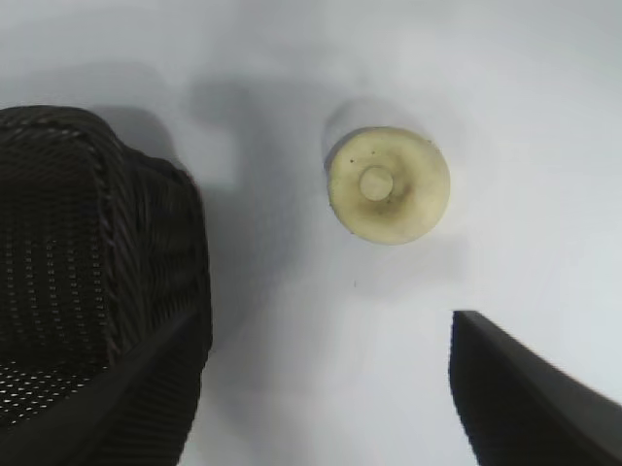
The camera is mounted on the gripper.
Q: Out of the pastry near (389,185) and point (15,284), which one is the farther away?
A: point (15,284)
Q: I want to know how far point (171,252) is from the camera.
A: approximately 26.5 cm
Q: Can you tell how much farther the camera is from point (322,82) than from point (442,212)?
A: approximately 4.8 cm
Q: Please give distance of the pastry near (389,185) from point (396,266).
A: approximately 5.3 cm
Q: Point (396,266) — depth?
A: approximately 28.2 cm
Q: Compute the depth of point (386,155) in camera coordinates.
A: approximately 25.3 cm
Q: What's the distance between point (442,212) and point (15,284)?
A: approximately 31.8 cm
